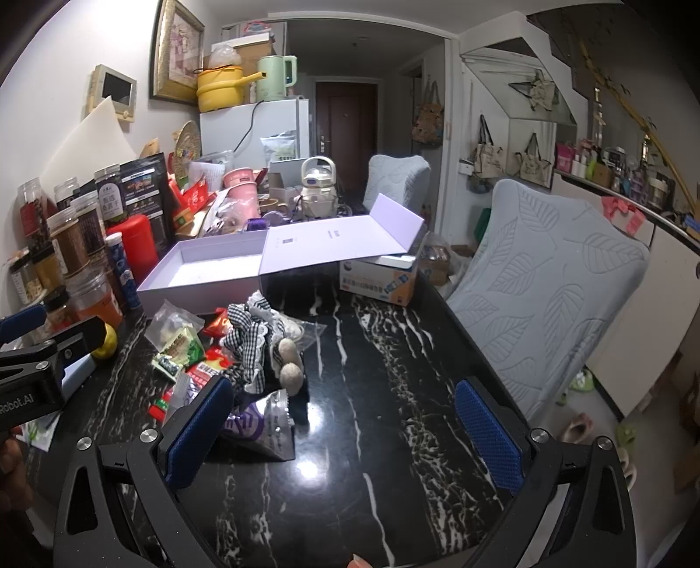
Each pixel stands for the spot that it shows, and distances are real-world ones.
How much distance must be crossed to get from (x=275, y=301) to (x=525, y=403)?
0.512m

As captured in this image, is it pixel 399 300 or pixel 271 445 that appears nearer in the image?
pixel 271 445

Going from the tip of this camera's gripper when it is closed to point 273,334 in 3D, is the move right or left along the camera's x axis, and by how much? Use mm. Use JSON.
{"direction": "left", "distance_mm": 70}

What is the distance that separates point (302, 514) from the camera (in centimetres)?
16.4

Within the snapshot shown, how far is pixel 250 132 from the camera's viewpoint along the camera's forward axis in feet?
3.239

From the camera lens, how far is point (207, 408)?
0.083 m

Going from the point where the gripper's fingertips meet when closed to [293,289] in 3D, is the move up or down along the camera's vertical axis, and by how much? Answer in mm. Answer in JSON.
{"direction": "up", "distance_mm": 51}

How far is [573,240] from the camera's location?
395 mm

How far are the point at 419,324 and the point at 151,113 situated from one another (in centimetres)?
109.5

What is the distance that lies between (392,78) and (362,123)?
0.862 meters

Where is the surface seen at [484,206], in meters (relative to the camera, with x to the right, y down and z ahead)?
(1.207, -0.786, 2.010)

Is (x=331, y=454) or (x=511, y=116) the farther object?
(x=511, y=116)

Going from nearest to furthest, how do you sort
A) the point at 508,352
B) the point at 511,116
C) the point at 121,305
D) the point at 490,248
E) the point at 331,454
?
the point at 331,454, the point at 121,305, the point at 508,352, the point at 490,248, the point at 511,116

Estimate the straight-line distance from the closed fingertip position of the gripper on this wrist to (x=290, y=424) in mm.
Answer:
130

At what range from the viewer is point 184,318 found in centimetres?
32.2

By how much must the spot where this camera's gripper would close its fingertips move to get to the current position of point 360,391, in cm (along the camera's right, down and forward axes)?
(1.6, 6.5, 14.9)

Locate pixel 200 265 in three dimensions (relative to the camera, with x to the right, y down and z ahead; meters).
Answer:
(-0.318, -0.072, 0.532)

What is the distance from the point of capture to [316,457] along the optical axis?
21.2 centimetres

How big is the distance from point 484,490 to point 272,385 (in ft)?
0.761

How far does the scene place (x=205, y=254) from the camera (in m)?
0.547

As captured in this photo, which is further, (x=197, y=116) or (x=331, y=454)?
(x=197, y=116)

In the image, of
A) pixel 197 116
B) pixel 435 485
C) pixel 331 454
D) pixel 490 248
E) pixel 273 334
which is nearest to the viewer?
pixel 435 485

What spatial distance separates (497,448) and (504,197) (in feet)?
2.183

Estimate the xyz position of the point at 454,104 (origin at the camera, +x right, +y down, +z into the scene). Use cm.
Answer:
(83.0, -146.5, 152.8)

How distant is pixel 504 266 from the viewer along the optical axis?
21.63 inches

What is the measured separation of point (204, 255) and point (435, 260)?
1622 millimetres

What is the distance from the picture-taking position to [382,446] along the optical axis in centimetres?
22.1
